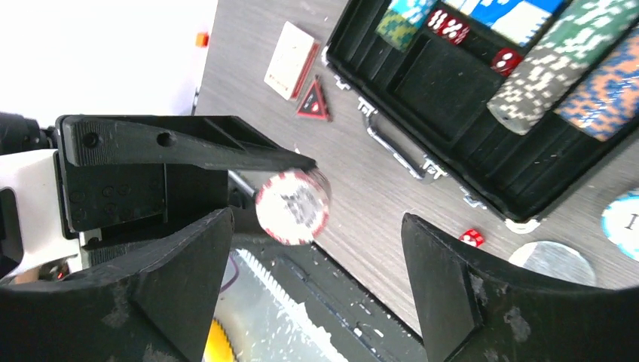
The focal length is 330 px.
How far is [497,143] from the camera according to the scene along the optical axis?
29.9 cm

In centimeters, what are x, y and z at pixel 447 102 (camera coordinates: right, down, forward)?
(12.8, -8.1, 33.1)

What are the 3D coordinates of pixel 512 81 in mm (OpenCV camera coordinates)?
(154, -81, 260)

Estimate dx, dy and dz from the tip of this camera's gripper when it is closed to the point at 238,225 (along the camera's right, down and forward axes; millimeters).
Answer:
(-47, 10, 49)

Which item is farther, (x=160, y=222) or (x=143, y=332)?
(x=160, y=222)

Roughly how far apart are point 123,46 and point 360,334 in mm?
653

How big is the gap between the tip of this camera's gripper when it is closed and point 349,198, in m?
0.285

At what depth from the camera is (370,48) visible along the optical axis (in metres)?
0.378

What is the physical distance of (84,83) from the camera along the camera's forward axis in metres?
0.603

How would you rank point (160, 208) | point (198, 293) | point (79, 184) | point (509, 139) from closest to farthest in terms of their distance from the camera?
point (198, 293)
point (79, 184)
point (160, 208)
point (509, 139)

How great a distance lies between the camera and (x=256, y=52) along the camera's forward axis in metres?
0.545

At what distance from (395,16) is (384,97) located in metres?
0.080

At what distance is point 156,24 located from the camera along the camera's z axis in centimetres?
62.9

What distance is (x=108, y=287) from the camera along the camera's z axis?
64mm

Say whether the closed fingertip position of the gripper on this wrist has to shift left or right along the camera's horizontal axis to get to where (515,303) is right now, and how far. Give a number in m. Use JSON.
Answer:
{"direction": "right", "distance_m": 0.041}

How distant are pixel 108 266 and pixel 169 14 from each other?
69.8 cm

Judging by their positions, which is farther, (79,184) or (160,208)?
(160,208)

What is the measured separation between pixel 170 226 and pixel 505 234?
0.954ft

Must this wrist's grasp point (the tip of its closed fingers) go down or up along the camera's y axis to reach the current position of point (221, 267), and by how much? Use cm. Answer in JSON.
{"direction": "down", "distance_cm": 1.9}

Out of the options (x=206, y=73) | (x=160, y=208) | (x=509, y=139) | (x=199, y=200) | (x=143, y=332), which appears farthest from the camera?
(x=206, y=73)

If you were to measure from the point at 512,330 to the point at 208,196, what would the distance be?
0.204 meters

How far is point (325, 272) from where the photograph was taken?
0.467 metres

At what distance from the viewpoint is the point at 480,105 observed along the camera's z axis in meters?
0.309

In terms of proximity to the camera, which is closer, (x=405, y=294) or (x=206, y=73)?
(x=405, y=294)

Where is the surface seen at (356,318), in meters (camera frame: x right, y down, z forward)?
(0.047, 0.182, 0.434)

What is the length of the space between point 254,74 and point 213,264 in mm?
484

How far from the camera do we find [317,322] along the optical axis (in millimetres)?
480
